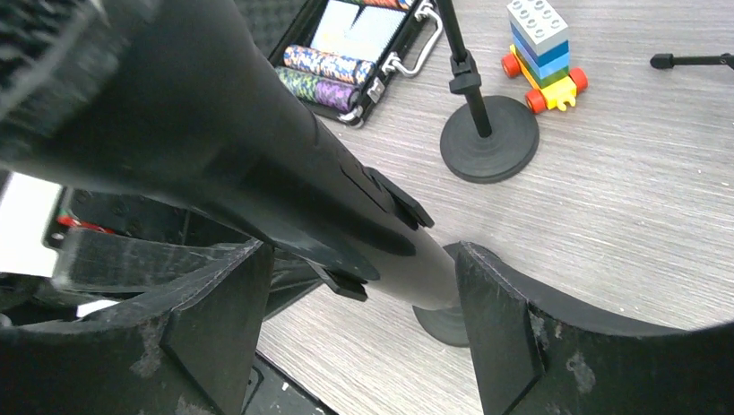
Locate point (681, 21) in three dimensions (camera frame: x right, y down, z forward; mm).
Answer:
(344, -204, 416)

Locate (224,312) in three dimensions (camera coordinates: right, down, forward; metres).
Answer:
(-0.038, 0.028, 0.104)

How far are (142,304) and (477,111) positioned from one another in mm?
381

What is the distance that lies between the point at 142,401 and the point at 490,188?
0.420 meters

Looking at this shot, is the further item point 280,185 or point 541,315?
point 280,185

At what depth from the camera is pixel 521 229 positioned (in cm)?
41.2

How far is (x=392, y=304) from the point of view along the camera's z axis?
0.444 meters

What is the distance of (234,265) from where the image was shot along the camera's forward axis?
11.4 centimetres

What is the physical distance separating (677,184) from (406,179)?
0.917 ft

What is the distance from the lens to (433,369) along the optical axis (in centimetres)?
40.0

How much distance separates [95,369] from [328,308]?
0.434 meters

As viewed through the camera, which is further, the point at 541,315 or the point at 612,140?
the point at 612,140

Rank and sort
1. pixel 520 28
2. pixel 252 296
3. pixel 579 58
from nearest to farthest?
pixel 252 296 < pixel 520 28 < pixel 579 58

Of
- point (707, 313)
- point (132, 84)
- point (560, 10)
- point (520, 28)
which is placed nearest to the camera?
point (132, 84)

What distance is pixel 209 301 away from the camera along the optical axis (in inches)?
3.69

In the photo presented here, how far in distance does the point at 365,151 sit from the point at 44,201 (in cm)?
41.4

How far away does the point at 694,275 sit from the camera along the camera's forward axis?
0.334 metres

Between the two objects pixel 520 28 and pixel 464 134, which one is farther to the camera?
pixel 464 134

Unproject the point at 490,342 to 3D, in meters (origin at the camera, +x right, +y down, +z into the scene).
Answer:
(0.034, 0.037, 0.106)

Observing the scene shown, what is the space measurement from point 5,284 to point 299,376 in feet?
1.070

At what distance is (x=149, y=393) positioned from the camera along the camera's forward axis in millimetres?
70

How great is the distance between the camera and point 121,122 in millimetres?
61

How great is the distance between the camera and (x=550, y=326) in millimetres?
72
